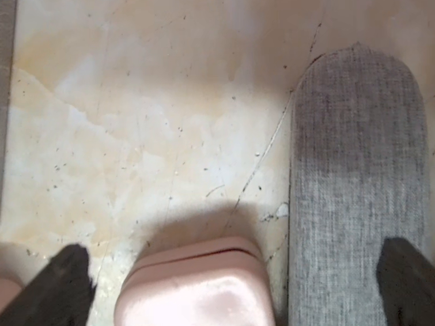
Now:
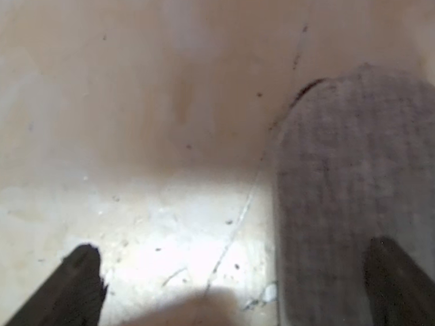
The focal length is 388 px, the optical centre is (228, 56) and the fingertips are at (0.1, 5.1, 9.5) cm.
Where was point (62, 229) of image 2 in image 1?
[140, 147]
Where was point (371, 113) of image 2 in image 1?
[358, 70]
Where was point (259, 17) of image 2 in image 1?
[289, 13]
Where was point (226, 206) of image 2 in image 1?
[256, 143]
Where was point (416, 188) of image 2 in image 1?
[384, 119]
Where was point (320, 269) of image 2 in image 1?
[319, 192]
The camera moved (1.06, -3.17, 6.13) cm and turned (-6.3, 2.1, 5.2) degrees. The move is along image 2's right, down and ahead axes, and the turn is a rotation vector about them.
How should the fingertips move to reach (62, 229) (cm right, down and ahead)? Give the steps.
In image 1: (140, 147)
Lens distortion: small
Corrected for the turn = (140, 147) rotated by (6.3, -2.1, -5.2) degrees = (134, 112)
Parallax in y = 112 - 229 = -117 px
Pixels from centre = 112 - 56 = 56 px
Depth = (focal length · move down - pixels from centre · move ahead) / parallax = (388 · (-3.17) - 56 · 6.13) / (-117) = (-1229.96 - 343.28) / (-117) = -1573.24 / (-117) = 13.4 cm
Right of the camera ≈ -5.7 cm
Down from the camera ≈ 5.6 cm
Offset = (right, down, depth) - fingertips = (-5.7, 5.6, 13.4) - (0.1, 5.1, 9.5) = (-5.8, 0.5, 3.9) cm
Is that point where the fingertips would close? no
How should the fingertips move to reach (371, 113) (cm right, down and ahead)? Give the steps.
In image 1: (358, 70)
Lens distortion: small
Corrected for the turn = (358, 70) rotated by (6.3, -2.1, -5.2) degrees = (342, 16)
Parallax in y = 16 - 113 = -97 px
Pixels from centre = 16 - 56 = -40 px
Depth = (focal length · move down - pixels from centre · move ahead) / parallax = (388 · (-3.17) - (-40) · 6.13) / (-97) = (-1229.96 - (-245.2)) / (-97) = -984.76 / (-97) = 10.2 cm
Right of the camera = (x - centre x) · depth / focal length = (371 - 228) · 10.2 / 388 = 3.8 cm
Down from the camera = (y - centre y) · depth / focal length = (113 - 56) · 10.2 / 388 = 1.5 cm
Offset = (right, down, depth) - fingertips = (3.8, 1.5, 10.2) - (0.1, 5.1, 9.5) = (3.7, -3.6, 0.7) cm
Is that point where the fingertips would close? no
